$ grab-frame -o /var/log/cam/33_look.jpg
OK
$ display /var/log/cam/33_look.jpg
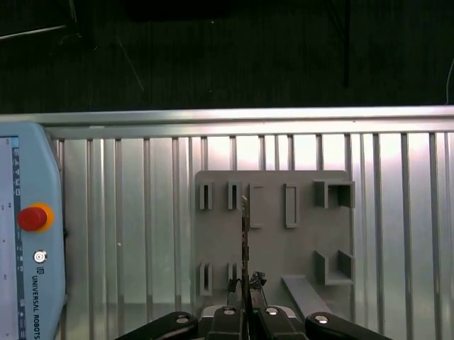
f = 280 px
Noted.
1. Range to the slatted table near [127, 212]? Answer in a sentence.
I'd estimate 384 mm.
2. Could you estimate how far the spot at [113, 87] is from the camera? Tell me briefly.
About 1175 mm.
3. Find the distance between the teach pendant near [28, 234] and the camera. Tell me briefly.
351 mm or so.
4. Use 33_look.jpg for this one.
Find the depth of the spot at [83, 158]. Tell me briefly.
About 385 mm from the camera.
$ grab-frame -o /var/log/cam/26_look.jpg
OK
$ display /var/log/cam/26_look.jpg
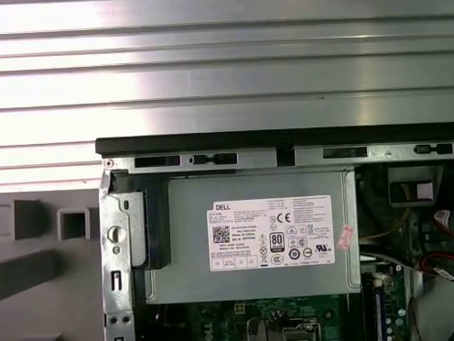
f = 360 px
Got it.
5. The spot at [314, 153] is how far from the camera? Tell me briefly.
215 mm from the camera.
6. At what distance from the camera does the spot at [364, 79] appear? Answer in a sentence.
I'd say 389 mm.
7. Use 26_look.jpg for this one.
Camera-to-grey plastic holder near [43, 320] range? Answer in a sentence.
The grey plastic holder near [43, 320] sits about 367 mm away.
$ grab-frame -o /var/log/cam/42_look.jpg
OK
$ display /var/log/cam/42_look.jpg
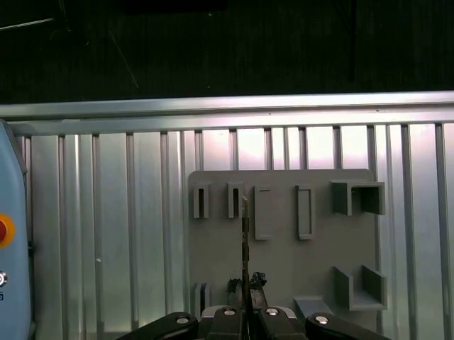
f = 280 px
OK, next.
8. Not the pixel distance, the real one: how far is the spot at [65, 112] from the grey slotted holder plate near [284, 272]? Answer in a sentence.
My estimate is 306 mm.
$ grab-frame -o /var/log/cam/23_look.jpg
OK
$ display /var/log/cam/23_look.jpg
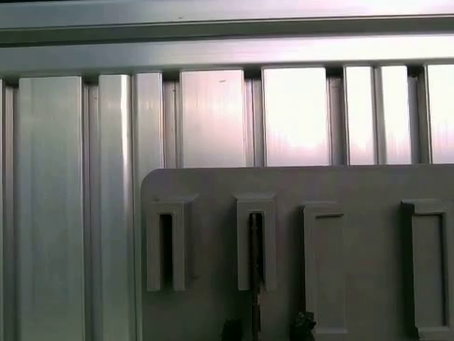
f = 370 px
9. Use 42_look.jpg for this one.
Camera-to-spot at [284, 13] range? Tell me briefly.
1117 mm or so.
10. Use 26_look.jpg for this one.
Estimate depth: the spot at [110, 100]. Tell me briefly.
Looks like 392 mm.
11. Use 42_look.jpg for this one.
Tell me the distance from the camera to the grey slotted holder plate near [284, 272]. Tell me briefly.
About 311 mm from the camera.
